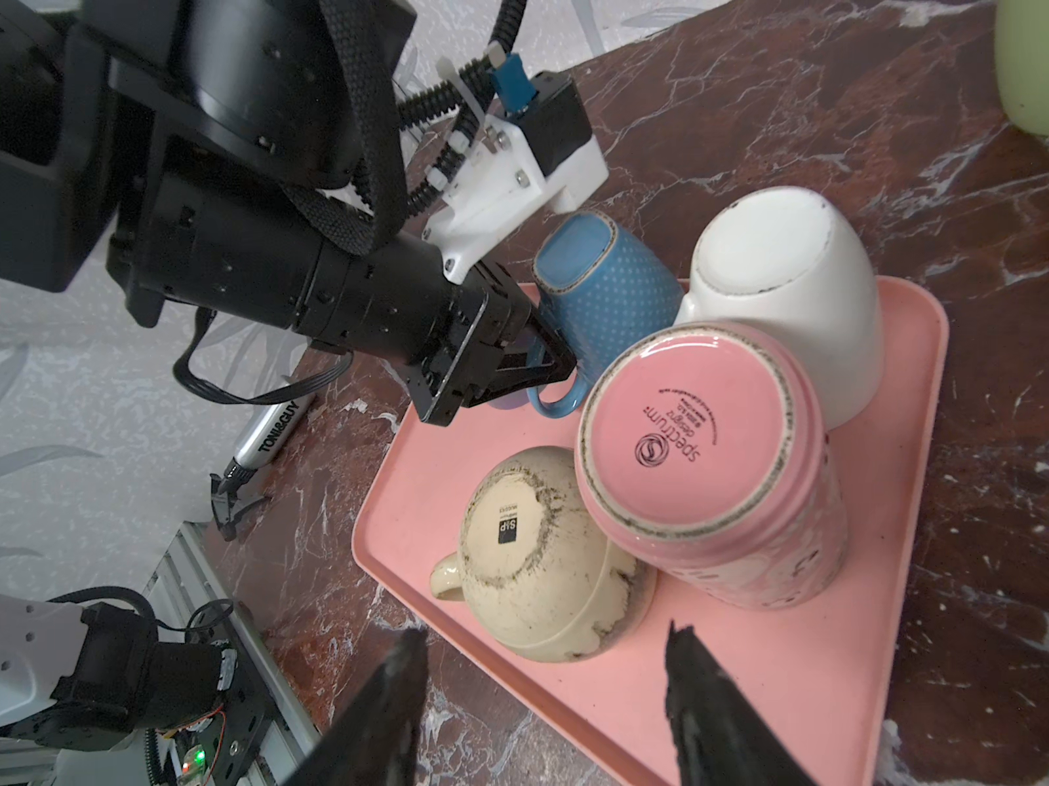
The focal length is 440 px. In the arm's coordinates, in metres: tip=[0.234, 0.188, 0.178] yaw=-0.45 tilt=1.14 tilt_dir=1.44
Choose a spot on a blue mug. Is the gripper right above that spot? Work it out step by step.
Blue mug: pixel (608, 292)
Where the gripper would land: (734, 676)
Offset right in the picture ≈ -0.004 m
Offset up in the picture ≈ 0.162 m
Picture right, in the arm's axes = (cos(yaw), sin(yaw)) = (cos(-0.45), sin(-0.45)) = (0.900, -0.435)
Picture up, in the arm's axes = (-sin(yaw), cos(yaw)) = (0.435, 0.900)
Move = offset right * picture right + offset up * picture up = -0.004 * (0.900, -0.435) + 0.162 * (0.435, 0.900) = (0.067, 0.148) m
Target = tip + move = (0.234, 0.188) + (0.067, 0.148) = (0.301, 0.336) m
Distance to move = sqrt(0.067^2 + 0.148^2) = 0.162 m
Lined up (within 0.02 m)? 0.162 >= 0.02, so no
